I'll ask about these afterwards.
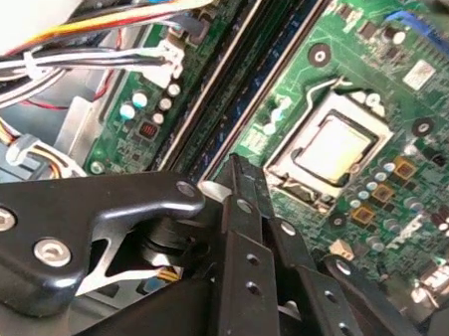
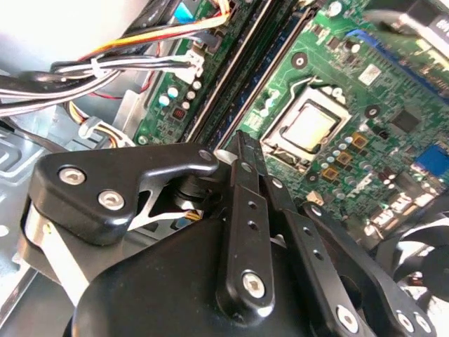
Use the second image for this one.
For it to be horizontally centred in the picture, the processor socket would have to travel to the left.
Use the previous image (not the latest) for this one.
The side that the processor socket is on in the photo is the right.
